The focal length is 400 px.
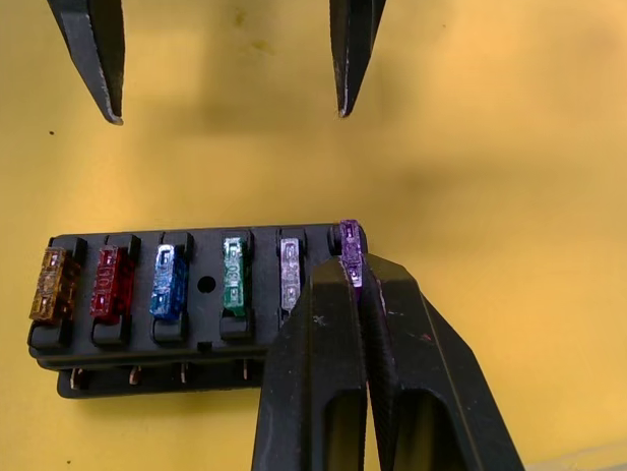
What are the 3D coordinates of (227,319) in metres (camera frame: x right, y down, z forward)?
(-0.021, 0.020, 0.096)

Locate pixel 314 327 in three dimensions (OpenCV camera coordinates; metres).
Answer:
(0.000, 0.015, 0.068)

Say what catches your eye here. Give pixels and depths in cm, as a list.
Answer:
- purple fuse (348,240): 10.5 cm
- fuse box (200,307): 10.1 cm

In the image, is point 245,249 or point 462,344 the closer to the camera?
point 462,344

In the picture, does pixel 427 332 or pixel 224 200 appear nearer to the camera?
pixel 427 332

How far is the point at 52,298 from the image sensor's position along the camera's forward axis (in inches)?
3.76

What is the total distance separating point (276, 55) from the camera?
0.167 metres

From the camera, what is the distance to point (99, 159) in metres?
0.145

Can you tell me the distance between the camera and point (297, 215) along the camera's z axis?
0.456 ft

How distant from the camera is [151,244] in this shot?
10.9cm

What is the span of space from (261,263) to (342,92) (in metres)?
0.059

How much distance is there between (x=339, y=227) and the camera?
0.110 meters

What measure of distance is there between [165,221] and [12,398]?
0.067 metres

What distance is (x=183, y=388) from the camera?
108mm

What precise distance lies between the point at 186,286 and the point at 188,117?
0.079m

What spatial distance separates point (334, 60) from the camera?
0.127 m

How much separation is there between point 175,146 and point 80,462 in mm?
103

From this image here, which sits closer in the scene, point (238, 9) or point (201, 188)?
point (201, 188)
